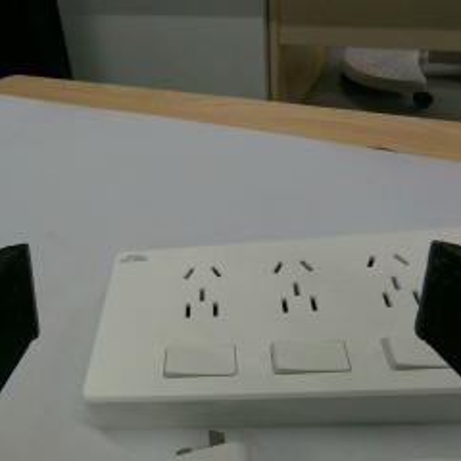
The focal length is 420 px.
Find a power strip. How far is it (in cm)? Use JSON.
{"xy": [256, 335], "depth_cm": 17.7}
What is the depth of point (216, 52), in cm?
144.4
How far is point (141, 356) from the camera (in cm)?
17.8
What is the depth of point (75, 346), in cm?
21.5
